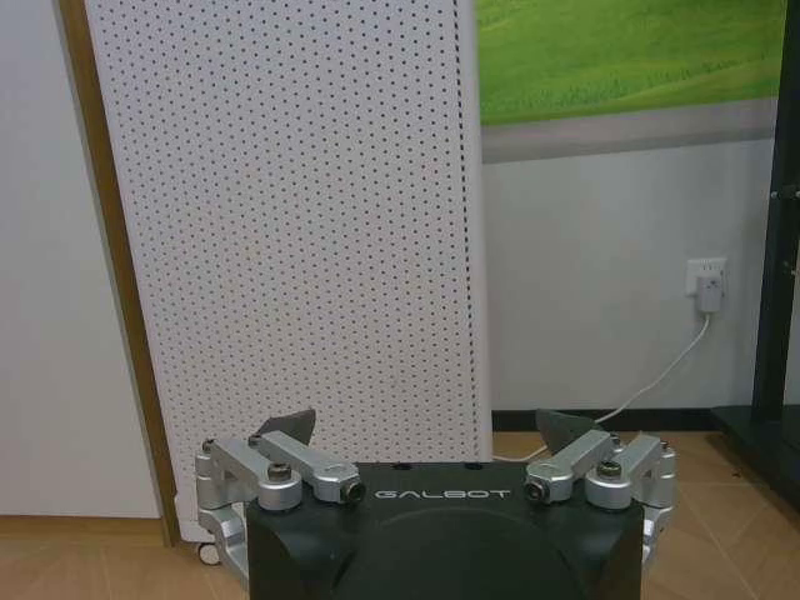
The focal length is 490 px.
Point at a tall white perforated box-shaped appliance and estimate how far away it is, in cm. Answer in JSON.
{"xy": [295, 140], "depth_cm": 68.4}
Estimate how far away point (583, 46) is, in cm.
106.4
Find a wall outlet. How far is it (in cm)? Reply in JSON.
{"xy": [698, 268], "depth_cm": 113.6}
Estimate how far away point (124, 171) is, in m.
0.73
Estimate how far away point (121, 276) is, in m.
0.82
